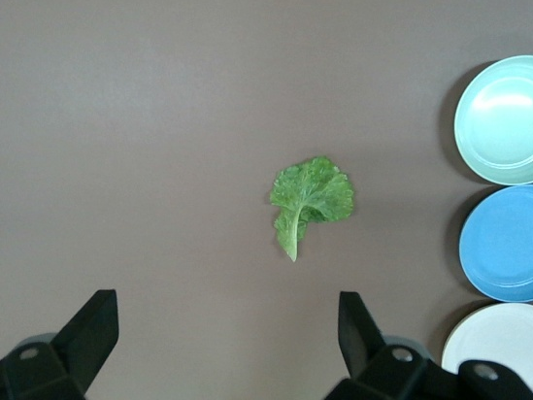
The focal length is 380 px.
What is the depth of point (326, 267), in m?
0.645
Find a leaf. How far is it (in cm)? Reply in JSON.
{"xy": [312, 191], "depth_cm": 61.0}
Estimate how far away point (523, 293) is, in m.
0.626
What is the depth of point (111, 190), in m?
0.633
